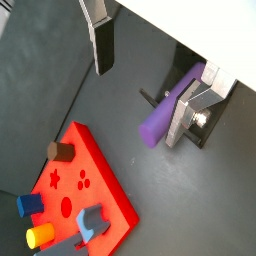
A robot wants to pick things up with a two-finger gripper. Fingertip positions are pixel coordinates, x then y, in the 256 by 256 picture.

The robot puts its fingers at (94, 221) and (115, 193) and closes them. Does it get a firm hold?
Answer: No

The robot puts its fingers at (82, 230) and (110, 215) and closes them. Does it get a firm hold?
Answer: Yes

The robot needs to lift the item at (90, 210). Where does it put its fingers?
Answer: [[88, 191], [102, 253]]

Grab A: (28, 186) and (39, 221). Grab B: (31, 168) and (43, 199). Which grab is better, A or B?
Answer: A

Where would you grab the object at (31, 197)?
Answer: [[28, 188], [37, 221]]

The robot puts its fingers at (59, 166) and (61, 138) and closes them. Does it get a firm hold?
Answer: Yes

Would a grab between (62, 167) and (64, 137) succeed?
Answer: Yes

